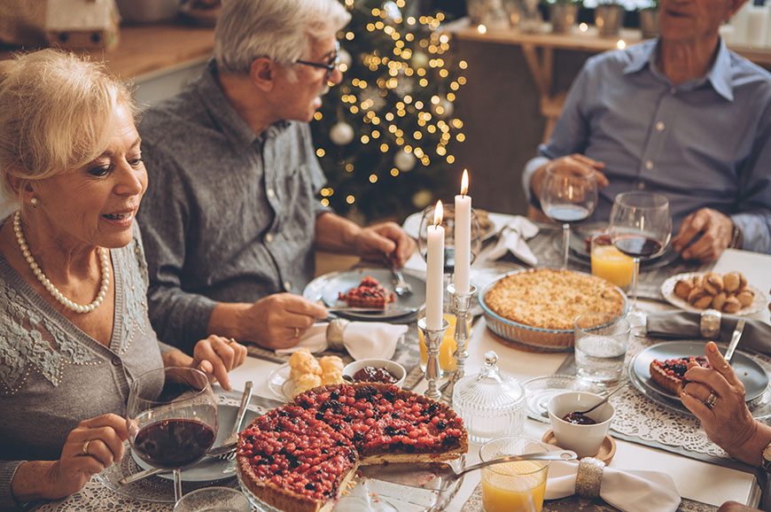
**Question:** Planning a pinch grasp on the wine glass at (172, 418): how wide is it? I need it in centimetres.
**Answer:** 10.9

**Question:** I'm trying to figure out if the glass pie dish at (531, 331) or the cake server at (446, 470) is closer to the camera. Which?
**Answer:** cake server

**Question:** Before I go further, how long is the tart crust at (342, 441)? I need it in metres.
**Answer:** 0.284

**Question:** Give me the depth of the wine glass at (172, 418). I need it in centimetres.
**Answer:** 139.5

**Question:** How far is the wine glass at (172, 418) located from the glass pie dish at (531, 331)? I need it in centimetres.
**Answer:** 65.7

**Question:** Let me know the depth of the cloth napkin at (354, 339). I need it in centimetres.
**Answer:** 183.6

